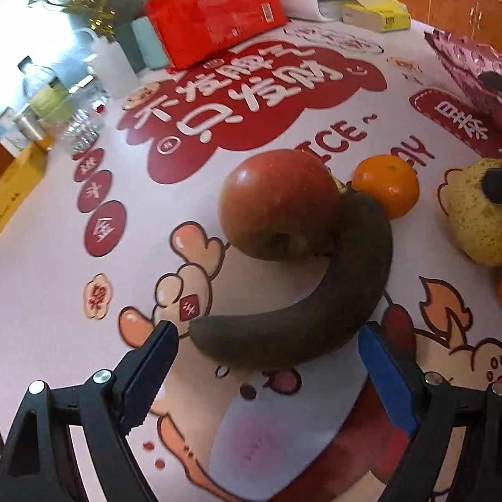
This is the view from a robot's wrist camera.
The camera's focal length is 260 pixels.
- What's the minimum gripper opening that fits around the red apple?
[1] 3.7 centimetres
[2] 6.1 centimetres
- [2] 6.1 centimetres
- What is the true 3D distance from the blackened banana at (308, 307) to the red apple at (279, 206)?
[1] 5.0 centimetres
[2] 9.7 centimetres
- [1] 5.0 centimetres
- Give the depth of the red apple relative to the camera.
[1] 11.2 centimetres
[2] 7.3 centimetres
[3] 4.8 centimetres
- [1] 11.2 centimetres
